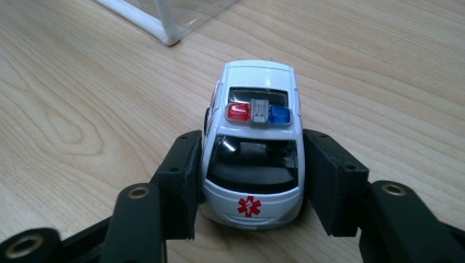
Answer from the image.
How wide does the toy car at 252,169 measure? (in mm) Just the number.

33

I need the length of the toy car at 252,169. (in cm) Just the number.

6.1

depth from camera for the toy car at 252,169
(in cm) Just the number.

7.8

